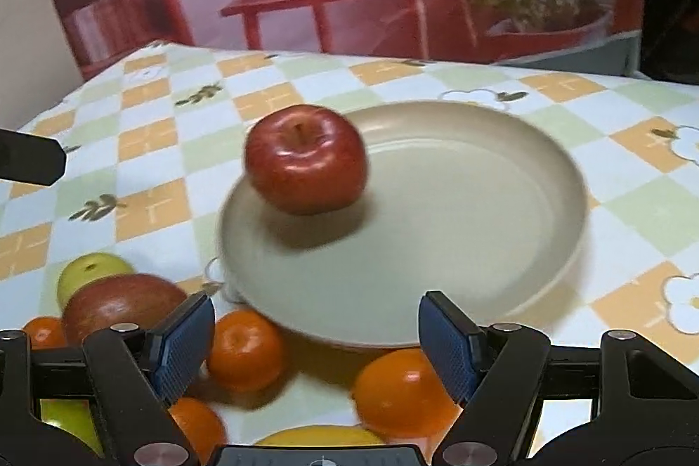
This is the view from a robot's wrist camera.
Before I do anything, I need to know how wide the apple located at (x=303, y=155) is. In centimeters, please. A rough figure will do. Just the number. 7
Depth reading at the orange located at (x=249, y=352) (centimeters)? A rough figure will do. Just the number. 21
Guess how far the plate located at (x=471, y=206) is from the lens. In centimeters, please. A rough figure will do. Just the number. 29
